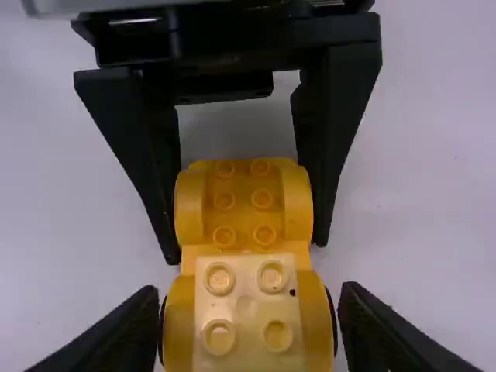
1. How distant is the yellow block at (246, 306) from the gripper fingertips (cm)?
Approx. 0.5 cm.
